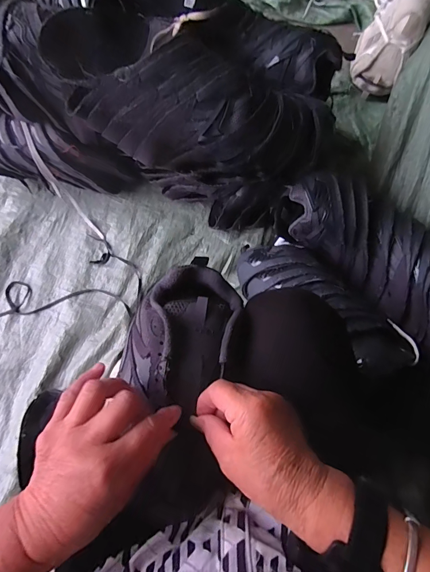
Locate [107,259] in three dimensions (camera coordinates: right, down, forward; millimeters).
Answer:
(-245, -63, 818)

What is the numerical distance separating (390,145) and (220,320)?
65.1 cm

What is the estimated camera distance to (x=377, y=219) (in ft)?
2.159

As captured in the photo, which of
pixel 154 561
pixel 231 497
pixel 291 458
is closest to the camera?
pixel 291 458

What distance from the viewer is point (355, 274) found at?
0.698 metres

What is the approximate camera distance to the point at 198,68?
0.498 meters

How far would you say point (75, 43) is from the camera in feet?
1.814

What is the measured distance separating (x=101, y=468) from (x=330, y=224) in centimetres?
50.7

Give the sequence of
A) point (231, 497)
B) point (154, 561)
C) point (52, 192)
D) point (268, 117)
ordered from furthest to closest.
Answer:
point (52, 192), point (268, 117), point (231, 497), point (154, 561)

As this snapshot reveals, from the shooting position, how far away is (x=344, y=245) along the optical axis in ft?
2.099

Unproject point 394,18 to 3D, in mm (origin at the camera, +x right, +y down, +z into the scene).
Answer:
(439, -657, 794)

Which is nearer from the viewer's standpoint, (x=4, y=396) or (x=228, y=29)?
(x=228, y=29)

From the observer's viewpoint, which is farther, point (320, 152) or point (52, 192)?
point (52, 192)

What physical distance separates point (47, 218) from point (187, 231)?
1.111 feet

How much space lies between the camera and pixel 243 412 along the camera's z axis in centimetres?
27.9

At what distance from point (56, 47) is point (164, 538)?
667 mm

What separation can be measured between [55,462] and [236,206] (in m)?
0.577

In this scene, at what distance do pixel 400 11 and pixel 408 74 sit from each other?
0.663ft

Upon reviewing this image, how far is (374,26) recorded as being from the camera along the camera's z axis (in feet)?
2.772

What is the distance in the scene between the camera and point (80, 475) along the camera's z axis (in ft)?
0.863

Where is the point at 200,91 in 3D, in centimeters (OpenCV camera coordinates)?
(-2.1, -29.0, 50.3)

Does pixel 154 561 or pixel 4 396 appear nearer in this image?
pixel 154 561

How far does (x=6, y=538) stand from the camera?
266 millimetres
